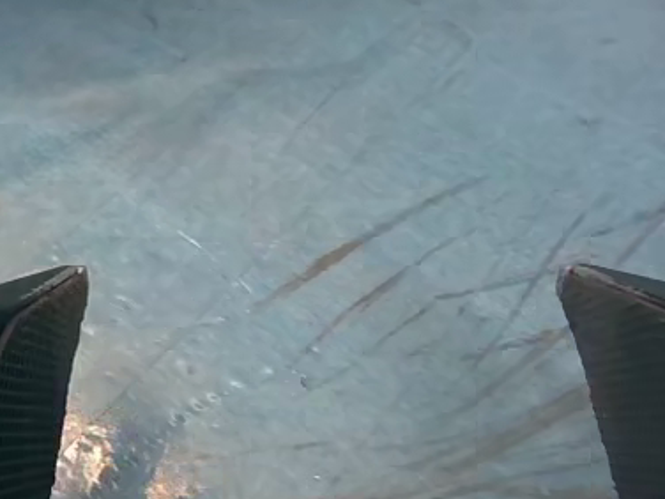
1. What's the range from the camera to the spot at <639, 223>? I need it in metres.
0.151 metres
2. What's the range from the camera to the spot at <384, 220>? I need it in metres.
0.146 metres
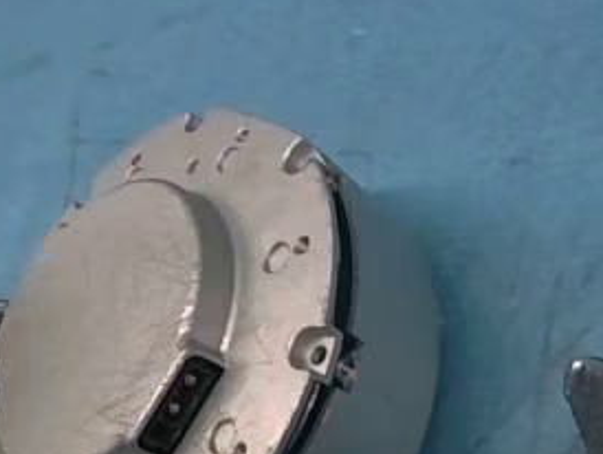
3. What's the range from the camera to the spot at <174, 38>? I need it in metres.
0.273 metres
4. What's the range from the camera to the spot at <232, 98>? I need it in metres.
0.241 metres
